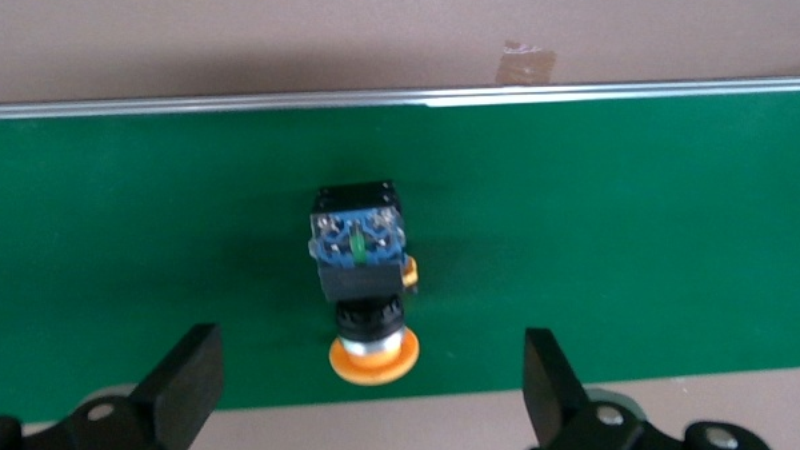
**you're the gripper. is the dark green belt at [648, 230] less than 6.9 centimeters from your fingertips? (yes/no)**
no

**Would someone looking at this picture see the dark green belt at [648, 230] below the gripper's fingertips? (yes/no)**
no

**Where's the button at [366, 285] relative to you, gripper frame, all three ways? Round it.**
left 1 centimeter, up 1 centimeter, forward 3 centimeters

